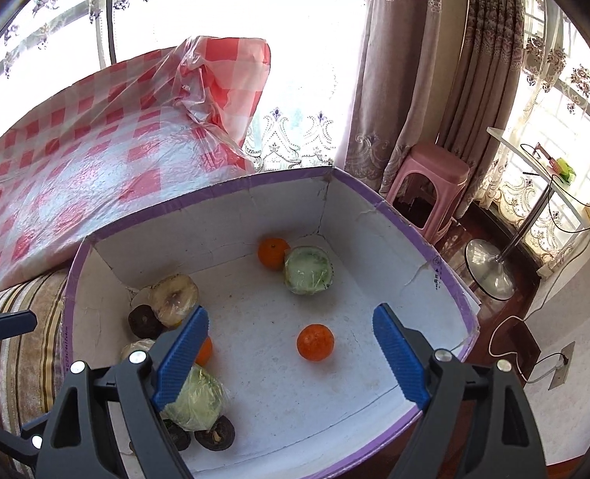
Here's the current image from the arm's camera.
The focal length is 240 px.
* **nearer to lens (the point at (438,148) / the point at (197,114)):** The point at (197,114).
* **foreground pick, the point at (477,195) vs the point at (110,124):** The point at (110,124).
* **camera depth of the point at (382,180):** 109.1 cm.
